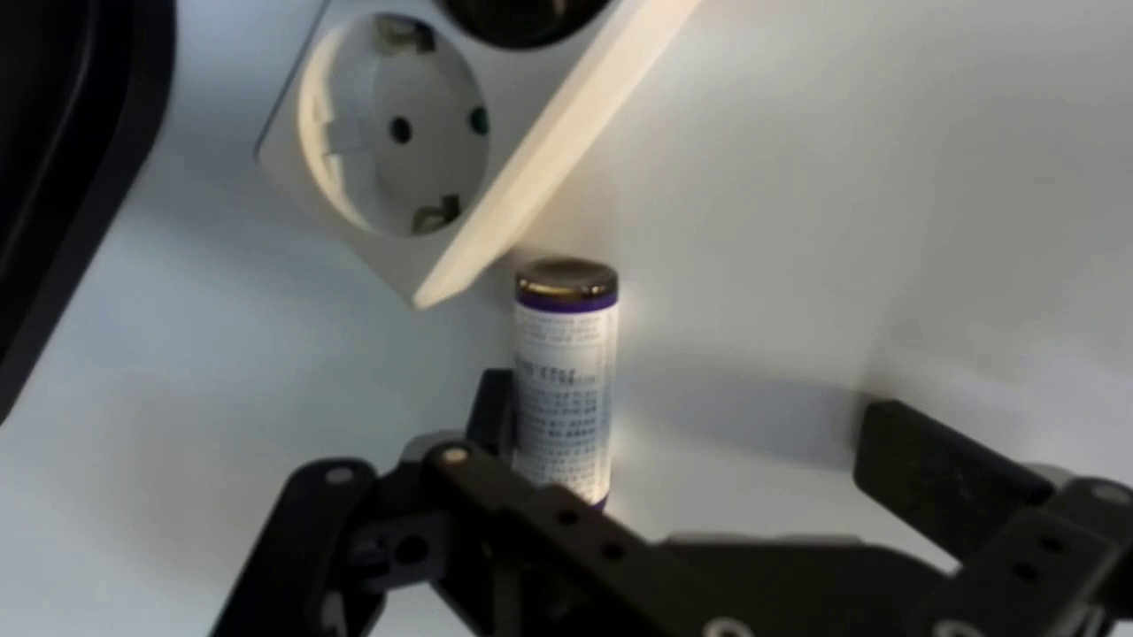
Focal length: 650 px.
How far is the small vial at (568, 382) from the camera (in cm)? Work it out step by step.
Real size ≈ 2.3 cm
Endpoints: (513, 381), (612, 383)
Apparent size = √((612 - 513)² + (383 - 381)²) = 99 px
Distance from the camera = focal length × real size / apparent size = 650 × 2.3 / 99 = 15.1 cm
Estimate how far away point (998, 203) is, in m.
0.123
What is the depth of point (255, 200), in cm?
18.1
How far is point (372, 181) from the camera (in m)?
0.134
